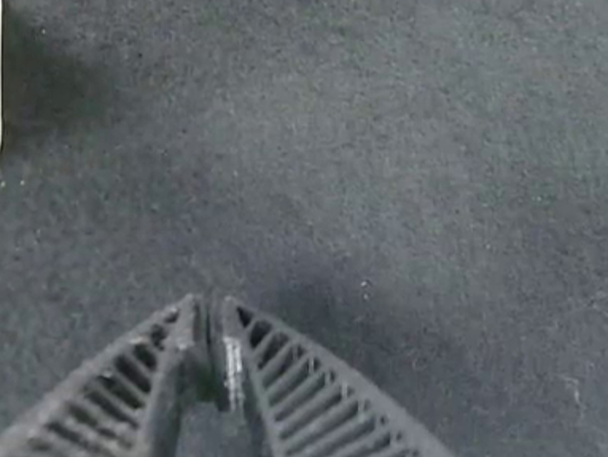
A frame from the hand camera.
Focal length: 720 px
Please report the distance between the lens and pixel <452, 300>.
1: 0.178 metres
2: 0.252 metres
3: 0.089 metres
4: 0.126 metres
1
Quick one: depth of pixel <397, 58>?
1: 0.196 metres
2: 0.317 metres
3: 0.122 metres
1
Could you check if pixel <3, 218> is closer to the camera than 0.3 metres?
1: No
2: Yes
2
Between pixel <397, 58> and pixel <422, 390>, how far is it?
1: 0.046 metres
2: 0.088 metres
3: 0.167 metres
2
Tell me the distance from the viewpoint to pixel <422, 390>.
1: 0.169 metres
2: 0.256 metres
1
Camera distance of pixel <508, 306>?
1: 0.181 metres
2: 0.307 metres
1
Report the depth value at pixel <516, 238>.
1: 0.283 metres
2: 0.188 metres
2
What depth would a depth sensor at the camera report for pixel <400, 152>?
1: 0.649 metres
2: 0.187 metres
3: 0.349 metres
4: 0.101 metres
2
